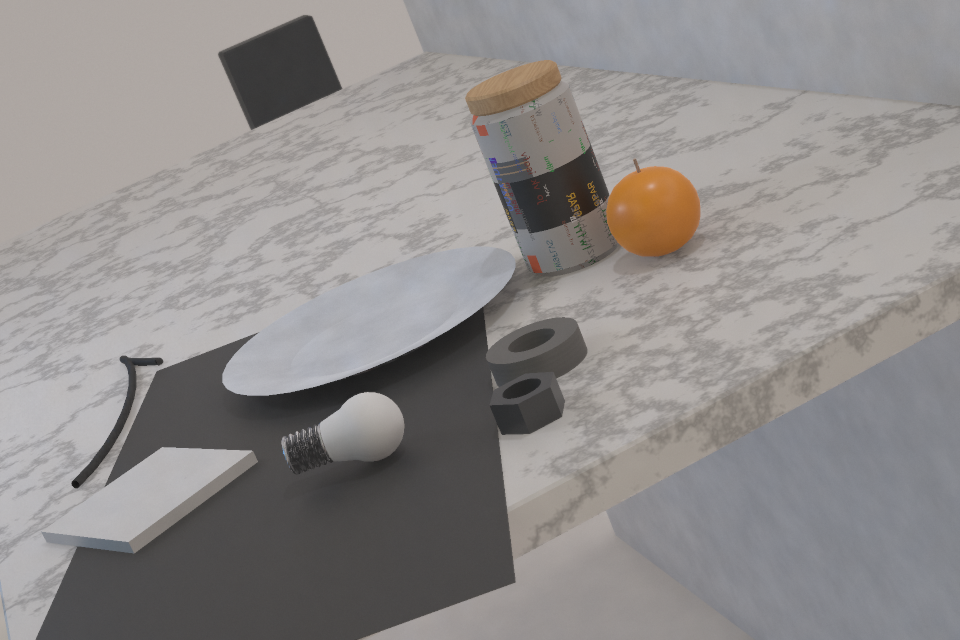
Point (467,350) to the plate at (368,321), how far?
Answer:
158 millimeters
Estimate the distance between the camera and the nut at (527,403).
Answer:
941 millimeters
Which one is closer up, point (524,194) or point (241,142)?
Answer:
Point (524,194)
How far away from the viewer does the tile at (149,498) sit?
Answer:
1060 millimeters
